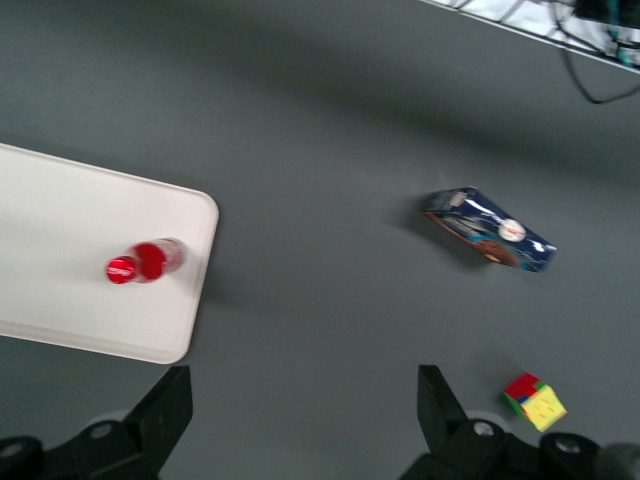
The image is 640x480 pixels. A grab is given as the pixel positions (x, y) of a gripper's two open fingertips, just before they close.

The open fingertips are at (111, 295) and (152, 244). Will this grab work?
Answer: Yes

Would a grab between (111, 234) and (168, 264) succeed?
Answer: No

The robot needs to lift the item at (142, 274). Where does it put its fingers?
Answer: [[130, 243], [146, 287]]

